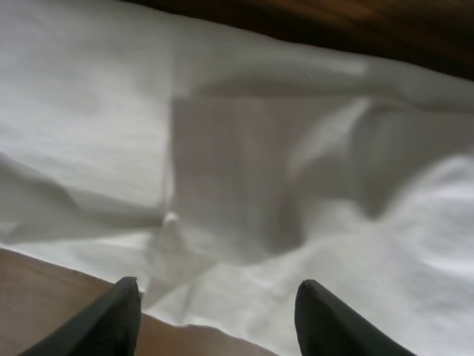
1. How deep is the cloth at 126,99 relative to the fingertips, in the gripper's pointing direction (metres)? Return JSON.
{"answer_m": 0.065}
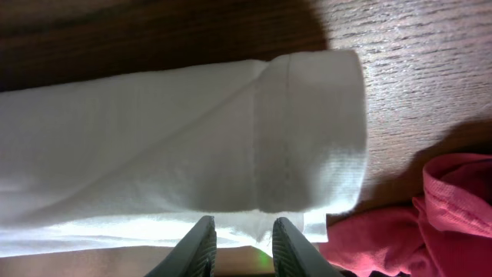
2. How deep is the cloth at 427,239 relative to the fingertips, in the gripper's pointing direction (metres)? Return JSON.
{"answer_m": 0.027}
